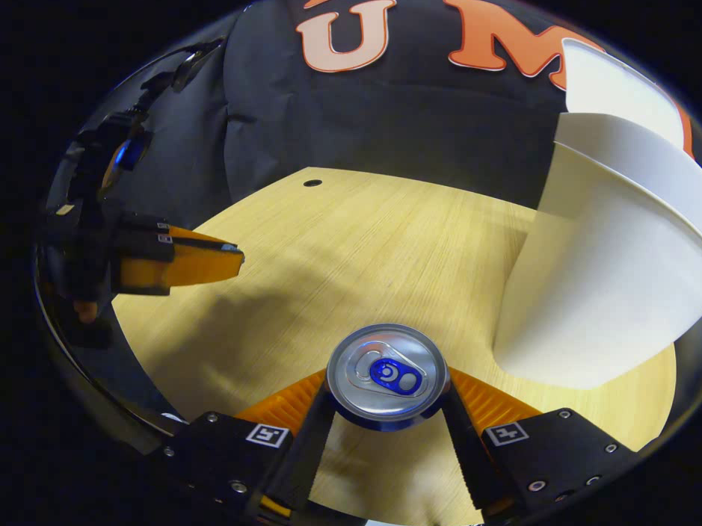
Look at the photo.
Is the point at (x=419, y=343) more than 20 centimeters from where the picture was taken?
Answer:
no
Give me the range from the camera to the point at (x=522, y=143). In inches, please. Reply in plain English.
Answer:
From the viewpoint of this photo, the point at (x=522, y=143) is 13.6 inches away.
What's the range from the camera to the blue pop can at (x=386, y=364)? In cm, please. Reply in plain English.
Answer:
The blue pop can at (x=386, y=364) sits 11.5 centimeters from the camera.
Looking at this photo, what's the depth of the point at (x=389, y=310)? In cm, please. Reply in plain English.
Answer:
From the lens, the point at (x=389, y=310) is about 28.4 centimeters away.
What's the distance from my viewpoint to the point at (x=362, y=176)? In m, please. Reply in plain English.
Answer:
Measured from the camera, the point at (x=362, y=176) is 0.635 meters away.
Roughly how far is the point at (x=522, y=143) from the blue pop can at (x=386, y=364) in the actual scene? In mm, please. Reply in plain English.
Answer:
Measured in 3D, the distance from the point at (x=522, y=143) to the blue pop can at (x=386, y=364) is 537 millimeters.
